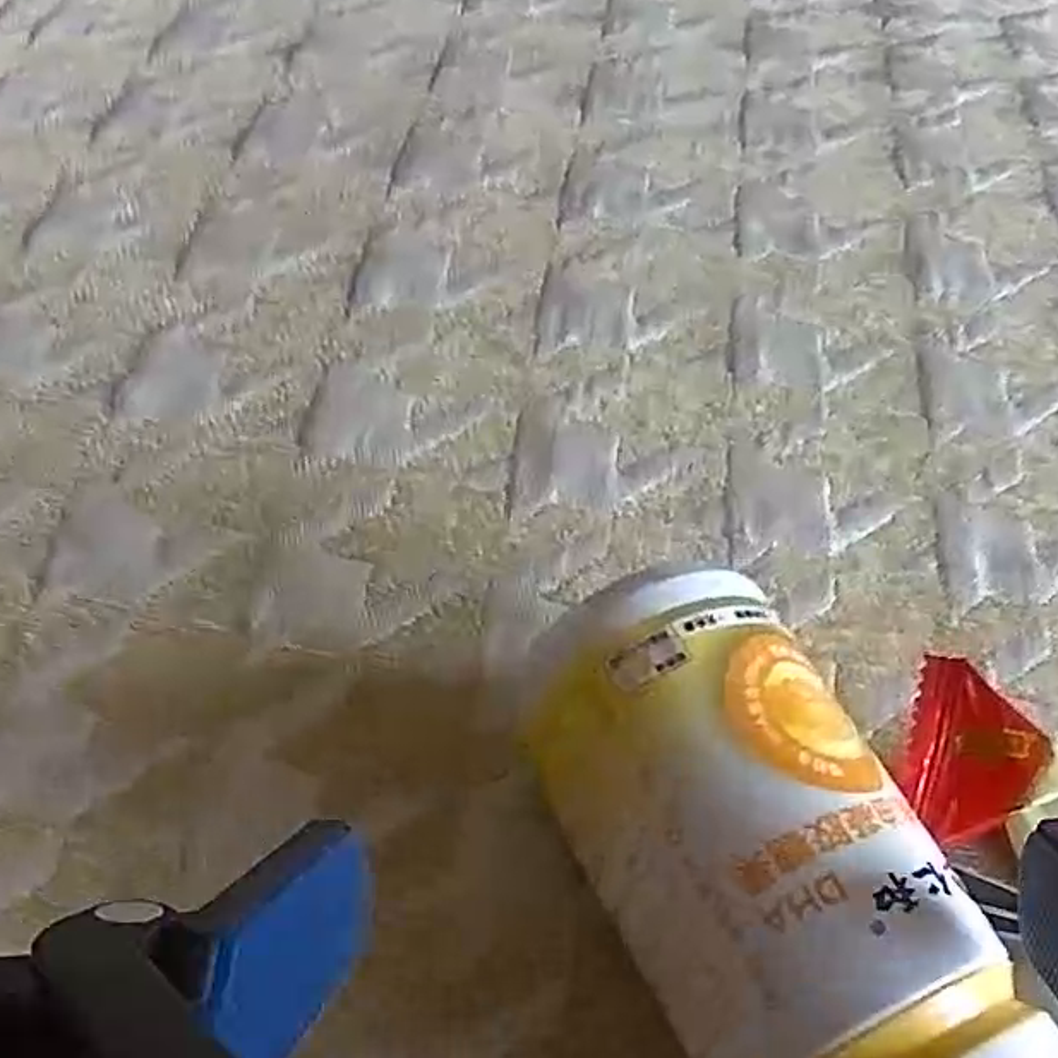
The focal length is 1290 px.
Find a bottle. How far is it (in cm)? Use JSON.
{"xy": [827, 974], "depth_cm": 15.3}
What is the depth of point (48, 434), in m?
0.244
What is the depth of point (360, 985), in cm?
18.6
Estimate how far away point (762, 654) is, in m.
0.183
